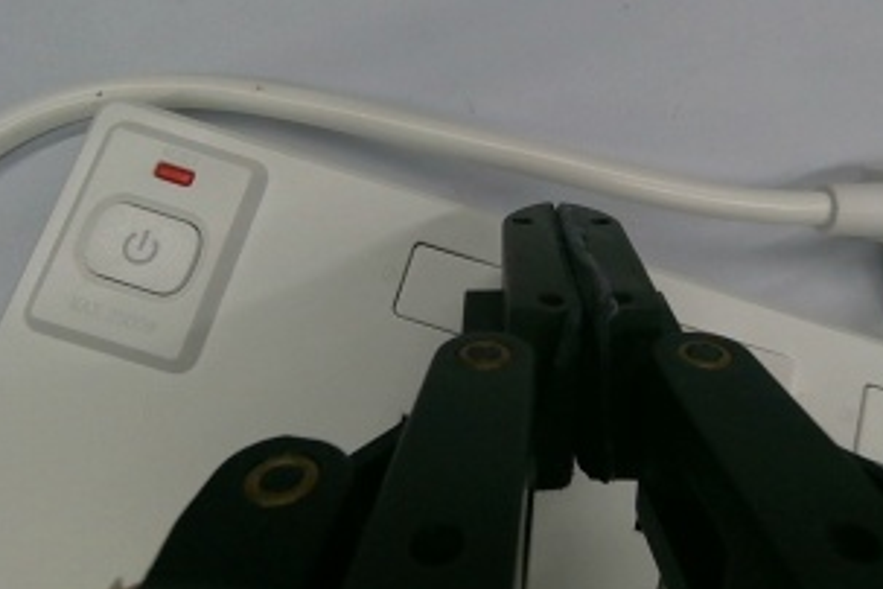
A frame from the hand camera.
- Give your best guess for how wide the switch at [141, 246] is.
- about 1.3 centimetres
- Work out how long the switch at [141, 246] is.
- about 1.9 centimetres
